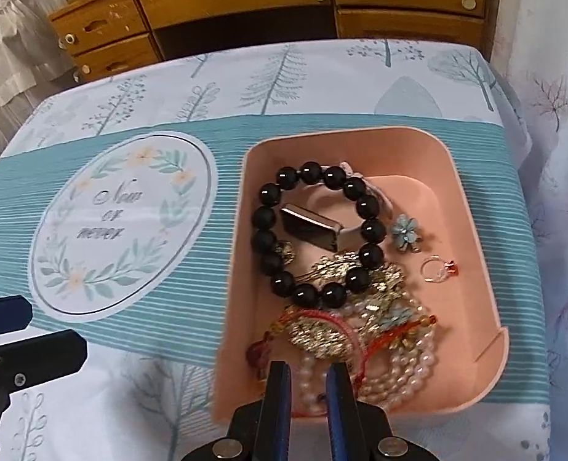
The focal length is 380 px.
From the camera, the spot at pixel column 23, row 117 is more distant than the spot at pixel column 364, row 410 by 101.4cm.
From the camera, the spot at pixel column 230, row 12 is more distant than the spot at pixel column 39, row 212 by 48.0cm.
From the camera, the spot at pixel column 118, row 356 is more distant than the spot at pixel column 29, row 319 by 5.8cm.
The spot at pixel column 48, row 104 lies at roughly 53.0cm from the camera.
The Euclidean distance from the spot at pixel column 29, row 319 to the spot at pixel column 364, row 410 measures 18.2cm.
